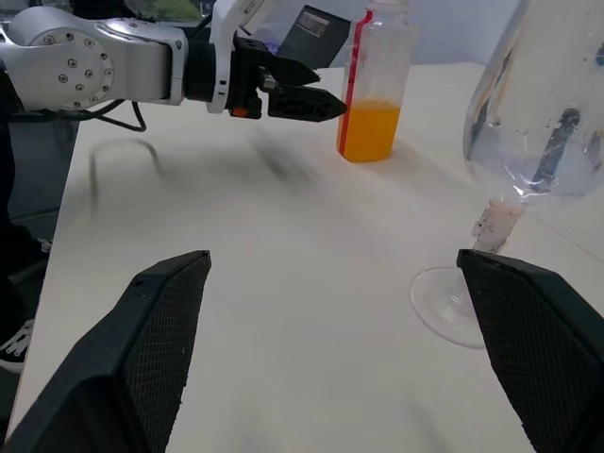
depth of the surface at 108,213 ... 30.3 centimetres
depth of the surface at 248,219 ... 30.7 centimetres
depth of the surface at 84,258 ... 26.2 centimetres
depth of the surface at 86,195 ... 32.1 centimetres
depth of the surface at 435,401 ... 18.9 centimetres
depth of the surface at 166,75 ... 29.5 centimetres
